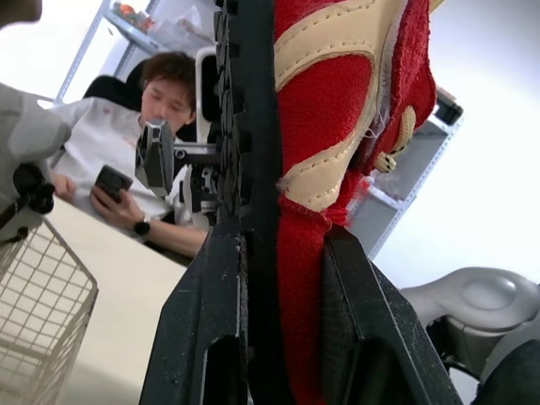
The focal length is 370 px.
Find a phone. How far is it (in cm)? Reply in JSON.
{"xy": [112, 180], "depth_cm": 88.0}
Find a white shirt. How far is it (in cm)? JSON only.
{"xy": [105, 128], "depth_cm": 111.5}
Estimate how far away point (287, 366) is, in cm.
7.7
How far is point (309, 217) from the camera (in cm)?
7.7
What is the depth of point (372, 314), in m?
0.062
